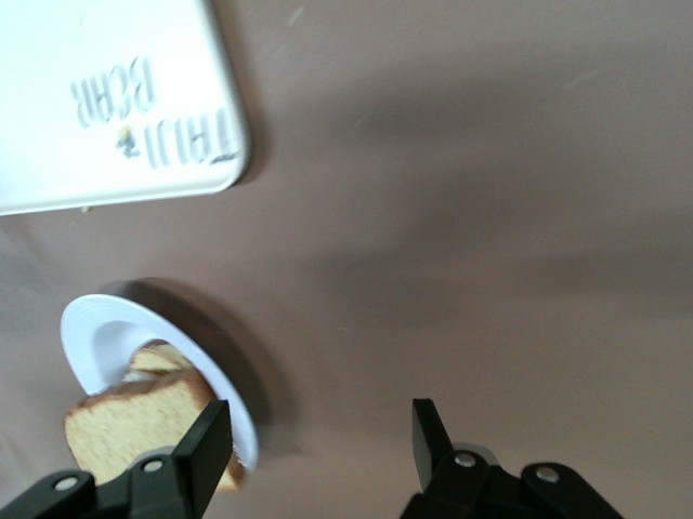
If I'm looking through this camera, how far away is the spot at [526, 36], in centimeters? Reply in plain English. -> Approximately 17.2 cm.
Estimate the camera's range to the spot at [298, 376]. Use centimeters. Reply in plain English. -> The camera is 33.8 cm from the spot at [298, 376].
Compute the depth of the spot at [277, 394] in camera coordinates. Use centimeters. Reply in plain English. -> Depth: 36.0 cm.
